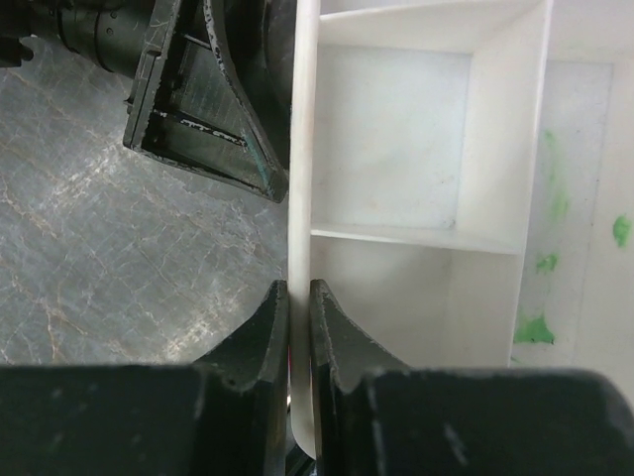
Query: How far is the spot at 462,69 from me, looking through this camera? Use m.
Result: approximately 0.212 m
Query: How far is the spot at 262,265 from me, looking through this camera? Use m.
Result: approximately 0.358 m
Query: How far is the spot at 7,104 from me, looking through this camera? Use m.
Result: approximately 0.330 m
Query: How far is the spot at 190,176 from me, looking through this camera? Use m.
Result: approximately 0.345 m
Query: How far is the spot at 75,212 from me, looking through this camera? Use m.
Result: approximately 0.343 m
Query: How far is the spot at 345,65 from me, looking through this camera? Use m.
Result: approximately 0.204 m
